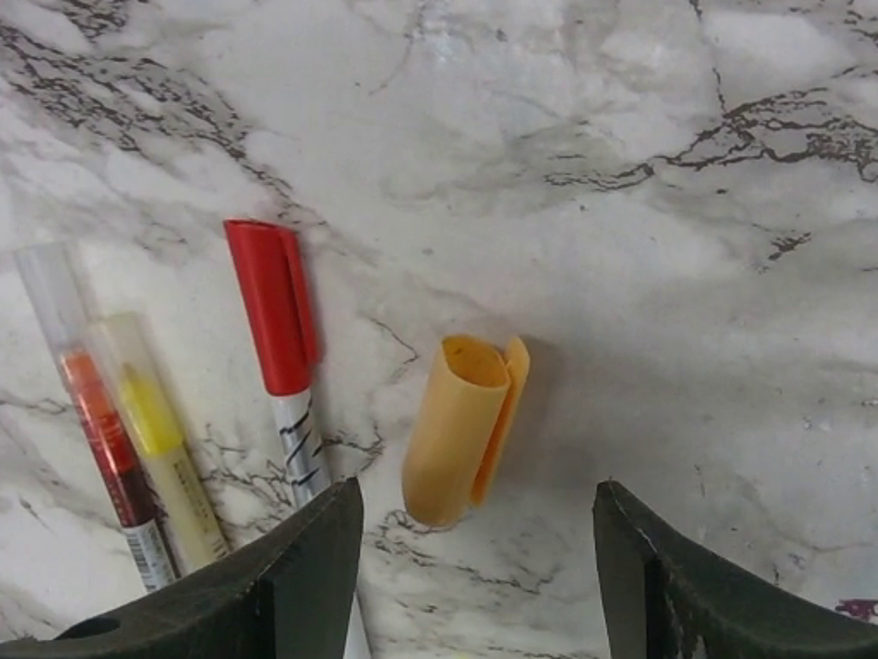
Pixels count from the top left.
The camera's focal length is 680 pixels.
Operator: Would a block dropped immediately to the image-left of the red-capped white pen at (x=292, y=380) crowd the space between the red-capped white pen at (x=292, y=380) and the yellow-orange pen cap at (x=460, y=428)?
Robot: no
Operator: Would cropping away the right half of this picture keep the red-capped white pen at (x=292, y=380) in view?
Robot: yes
